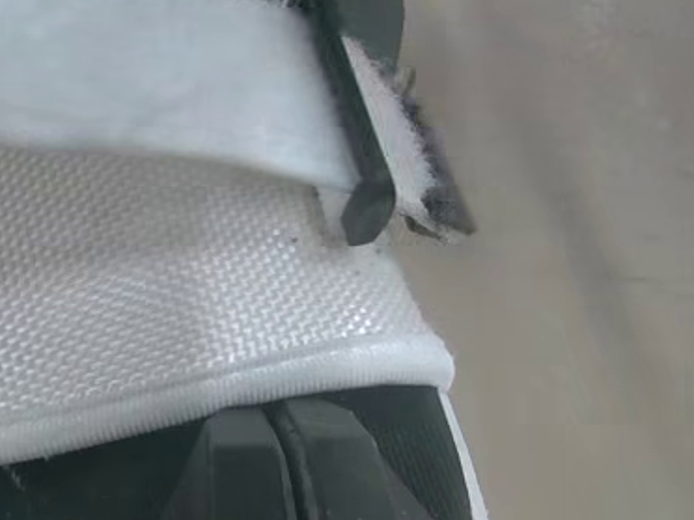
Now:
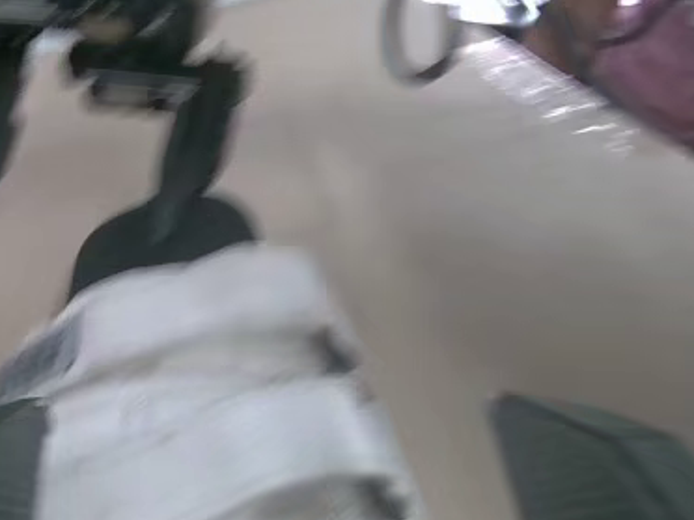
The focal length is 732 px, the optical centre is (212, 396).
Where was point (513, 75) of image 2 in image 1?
out of view
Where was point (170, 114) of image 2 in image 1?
out of view
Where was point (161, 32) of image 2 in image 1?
out of view
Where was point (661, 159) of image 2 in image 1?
out of view
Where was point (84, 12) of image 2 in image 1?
out of view
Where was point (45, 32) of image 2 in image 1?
out of view
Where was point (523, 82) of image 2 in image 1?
out of view
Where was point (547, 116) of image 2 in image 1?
out of view
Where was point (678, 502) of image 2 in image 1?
on the gripper
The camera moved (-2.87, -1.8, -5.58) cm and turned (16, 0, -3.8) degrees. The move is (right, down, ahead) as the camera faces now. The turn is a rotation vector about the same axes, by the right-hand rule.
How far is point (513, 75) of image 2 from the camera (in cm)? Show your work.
Match in image 1: out of view, so can't triangulate
Estimated depth ≈ 45.7 cm
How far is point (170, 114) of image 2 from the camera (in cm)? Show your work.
Match in image 1: out of view, so can't triangulate
Estimated depth ≈ 28.8 cm
